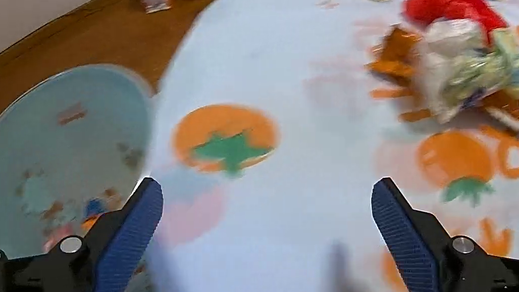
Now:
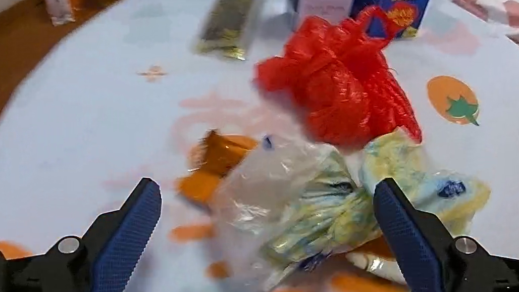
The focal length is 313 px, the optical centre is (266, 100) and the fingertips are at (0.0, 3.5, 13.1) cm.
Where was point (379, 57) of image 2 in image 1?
[484, 3]
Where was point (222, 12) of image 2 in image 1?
out of view
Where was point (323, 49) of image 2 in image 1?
out of view
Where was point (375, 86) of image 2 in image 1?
[487, 16]
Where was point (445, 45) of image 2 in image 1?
out of view
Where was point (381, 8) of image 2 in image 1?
out of view
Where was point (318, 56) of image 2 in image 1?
out of view
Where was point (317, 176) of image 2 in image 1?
[471, 39]
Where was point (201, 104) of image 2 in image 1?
[368, 24]
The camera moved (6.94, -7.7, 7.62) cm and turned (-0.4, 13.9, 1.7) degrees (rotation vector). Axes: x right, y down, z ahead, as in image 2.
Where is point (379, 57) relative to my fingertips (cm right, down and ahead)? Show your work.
In image 1: (484, 3)
Lens distortion: too large to triangulate
Depth ≈ 21.7 cm
Right of the camera ≈ 8.3 cm
Down from the camera ≈ -3.2 cm
Offset = (right, down, depth) − fingertips = (8.3, -3.2, 21.7) − (0.0, 3.5, 13.1) = (8.3, -6.7, 8.6) cm
Between the fingers? no
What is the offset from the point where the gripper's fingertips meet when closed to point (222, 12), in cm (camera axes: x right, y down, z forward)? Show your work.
In image 1: out of view, so can't triangulate
Depth ≈ 27.9 cm
Right of the camera ≈ -4.0 cm
Down from the camera ≈ -8.1 cm
Offset = (right, down, depth) − fingertips = (-4.0, -8.1, 27.9) − (0.0, 3.5, 13.1) = (-4.0, -11.6, 14.8) cm
Between the fingers? no
